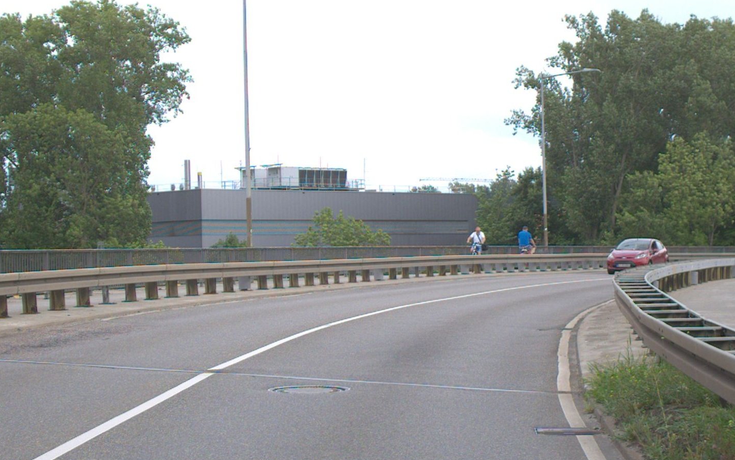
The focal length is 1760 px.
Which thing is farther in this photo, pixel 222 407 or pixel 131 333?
pixel 131 333

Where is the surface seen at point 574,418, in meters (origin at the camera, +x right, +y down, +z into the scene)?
(1.70, 1.53, 14.47)

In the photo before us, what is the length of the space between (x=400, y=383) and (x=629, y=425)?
4.34m

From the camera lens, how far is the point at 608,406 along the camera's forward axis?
14.8 meters

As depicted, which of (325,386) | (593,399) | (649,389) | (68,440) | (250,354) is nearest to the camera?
(68,440)

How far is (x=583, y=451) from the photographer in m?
12.3

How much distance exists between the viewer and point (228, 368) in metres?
18.4

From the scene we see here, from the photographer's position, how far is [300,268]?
42847 millimetres

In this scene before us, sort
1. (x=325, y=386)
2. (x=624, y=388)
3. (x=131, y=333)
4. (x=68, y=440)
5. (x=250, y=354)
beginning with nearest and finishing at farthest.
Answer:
(x=68, y=440) < (x=624, y=388) < (x=325, y=386) < (x=250, y=354) < (x=131, y=333)

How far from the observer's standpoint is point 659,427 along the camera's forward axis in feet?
40.1

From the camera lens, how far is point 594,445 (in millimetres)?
12645

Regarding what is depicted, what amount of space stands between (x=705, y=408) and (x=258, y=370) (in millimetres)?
6505

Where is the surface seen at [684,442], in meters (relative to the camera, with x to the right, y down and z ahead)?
(1.88, 1.25, 10.47)

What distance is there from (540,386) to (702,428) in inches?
224

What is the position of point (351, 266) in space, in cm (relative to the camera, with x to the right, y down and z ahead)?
(-44, 98, 4793)

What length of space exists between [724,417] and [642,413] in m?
1.15

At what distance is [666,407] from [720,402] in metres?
0.51

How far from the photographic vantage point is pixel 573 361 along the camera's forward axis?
19559 mm

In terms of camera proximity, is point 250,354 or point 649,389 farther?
point 250,354

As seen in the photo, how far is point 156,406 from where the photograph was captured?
580 inches

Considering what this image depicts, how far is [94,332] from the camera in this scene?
23.6 metres

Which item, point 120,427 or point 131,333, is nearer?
point 120,427

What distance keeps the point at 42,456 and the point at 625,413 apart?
4.72m
